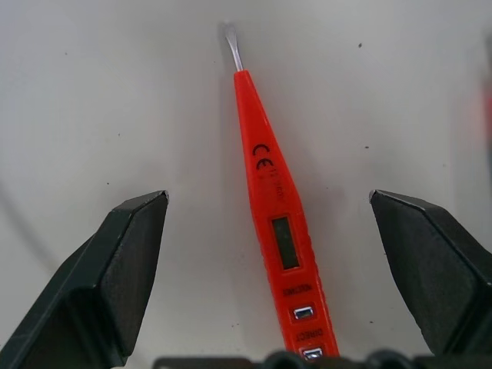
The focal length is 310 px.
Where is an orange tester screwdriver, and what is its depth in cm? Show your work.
Position in the image: (277, 211)
Edges: (249, 198), (294, 186)
Span in pixels = sqrt((294 - 249)**2 + (198 - 186)**2) = 47 px
Actual span ~ 1.5 cm
Depth = focal length * actual span / span in pixels = 310 * 1.5 / 47 = 9.9 cm
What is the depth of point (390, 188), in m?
0.11
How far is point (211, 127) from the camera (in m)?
0.11
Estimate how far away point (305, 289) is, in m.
0.10
